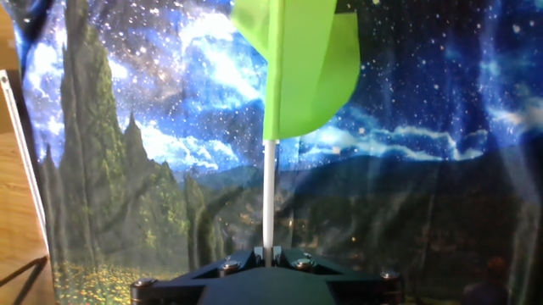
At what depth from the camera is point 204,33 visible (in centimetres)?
61.9

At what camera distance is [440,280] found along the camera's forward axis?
1.937 feet

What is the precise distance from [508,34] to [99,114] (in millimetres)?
662

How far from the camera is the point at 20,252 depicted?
6.625 ft

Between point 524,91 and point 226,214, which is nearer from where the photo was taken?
point 524,91

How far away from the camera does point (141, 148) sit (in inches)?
27.30

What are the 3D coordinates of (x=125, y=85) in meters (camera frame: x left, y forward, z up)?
(0.262, 0.677, 0.111)

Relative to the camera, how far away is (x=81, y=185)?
0.74 meters

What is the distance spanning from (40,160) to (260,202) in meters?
0.46

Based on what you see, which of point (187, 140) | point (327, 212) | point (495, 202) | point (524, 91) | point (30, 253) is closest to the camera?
point (524, 91)

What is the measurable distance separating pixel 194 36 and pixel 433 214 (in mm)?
465

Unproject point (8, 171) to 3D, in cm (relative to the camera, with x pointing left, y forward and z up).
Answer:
(133.0, 192.7, -11.3)

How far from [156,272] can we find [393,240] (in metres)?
0.44

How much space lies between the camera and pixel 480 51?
51.6 cm

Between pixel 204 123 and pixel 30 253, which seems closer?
pixel 204 123

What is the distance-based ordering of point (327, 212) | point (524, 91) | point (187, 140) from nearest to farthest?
point (524, 91) → point (327, 212) → point (187, 140)

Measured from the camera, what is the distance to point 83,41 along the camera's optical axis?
26.78 inches

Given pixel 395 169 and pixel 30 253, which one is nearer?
pixel 395 169

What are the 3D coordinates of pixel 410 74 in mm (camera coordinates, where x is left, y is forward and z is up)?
(-193, 546, 106)

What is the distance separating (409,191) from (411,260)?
0.365 feet

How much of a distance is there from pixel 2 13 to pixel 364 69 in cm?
66.9

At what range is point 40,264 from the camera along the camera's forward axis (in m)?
1.78

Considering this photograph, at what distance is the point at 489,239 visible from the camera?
1.831ft
